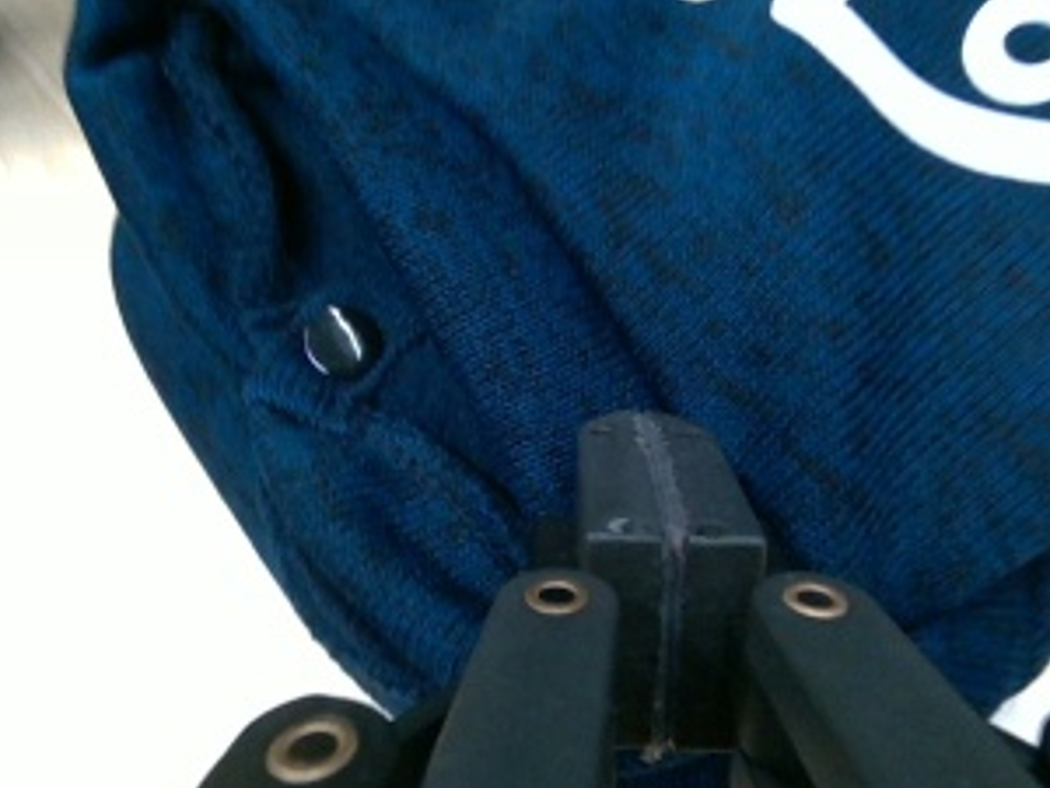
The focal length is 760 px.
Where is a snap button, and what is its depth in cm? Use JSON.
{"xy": [344, 337], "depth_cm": 14.4}
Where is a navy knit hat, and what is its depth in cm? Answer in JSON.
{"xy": [890, 232], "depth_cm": 9.9}
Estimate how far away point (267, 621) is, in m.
0.140
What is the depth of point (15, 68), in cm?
23.6
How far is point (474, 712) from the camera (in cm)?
5.5
